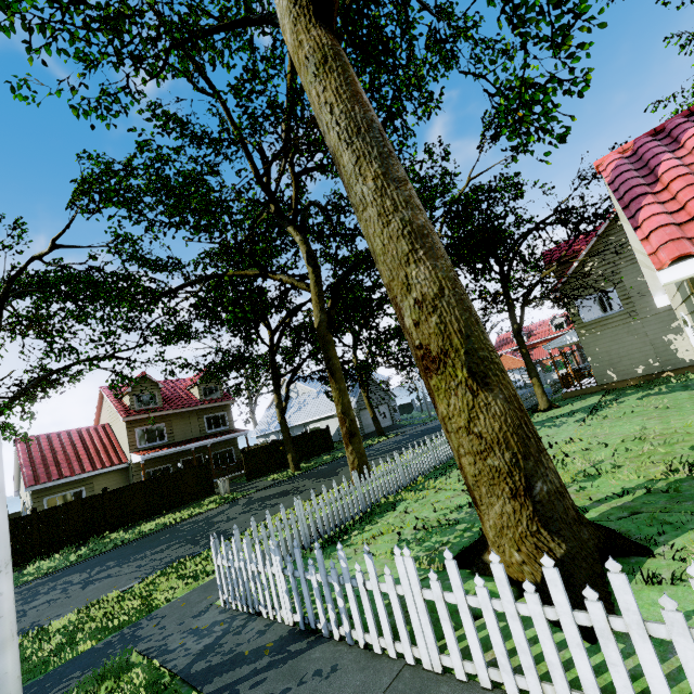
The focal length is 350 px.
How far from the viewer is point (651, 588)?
3559 mm

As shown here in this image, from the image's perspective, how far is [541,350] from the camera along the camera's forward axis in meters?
55.6

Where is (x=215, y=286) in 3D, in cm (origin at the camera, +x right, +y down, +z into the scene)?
(-682, -311, 1795)

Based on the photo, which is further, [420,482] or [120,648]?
[420,482]

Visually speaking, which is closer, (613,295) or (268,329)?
(613,295)

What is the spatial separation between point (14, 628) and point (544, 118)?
1574cm

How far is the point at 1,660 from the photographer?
152 inches

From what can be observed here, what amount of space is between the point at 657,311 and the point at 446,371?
68.3ft

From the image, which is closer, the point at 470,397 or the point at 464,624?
the point at 464,624

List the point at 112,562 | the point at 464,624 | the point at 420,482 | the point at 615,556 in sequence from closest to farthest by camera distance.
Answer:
the point at 464,624 < the point at 615,556 < the point at 420,482 < the point at 112,562

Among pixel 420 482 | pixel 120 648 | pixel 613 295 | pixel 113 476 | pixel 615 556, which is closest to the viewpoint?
pixel 615 556

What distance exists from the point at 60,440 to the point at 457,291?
96.8 feet

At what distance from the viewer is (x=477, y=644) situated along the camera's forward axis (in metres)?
3.06

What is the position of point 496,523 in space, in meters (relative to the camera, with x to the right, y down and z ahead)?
(1.84, 2.17, 4.28)

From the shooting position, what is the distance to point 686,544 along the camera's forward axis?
3.91 m

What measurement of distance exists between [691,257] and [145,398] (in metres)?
29.1

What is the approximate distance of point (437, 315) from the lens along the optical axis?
4645mm

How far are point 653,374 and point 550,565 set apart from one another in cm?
2196

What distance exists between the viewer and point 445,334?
15.0ft

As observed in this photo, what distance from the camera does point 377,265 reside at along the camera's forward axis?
544cm

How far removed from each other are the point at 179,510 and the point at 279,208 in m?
16.6

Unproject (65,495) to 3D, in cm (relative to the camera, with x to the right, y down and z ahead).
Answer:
(-1745, 918, 2152)

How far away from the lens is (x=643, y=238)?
561cm
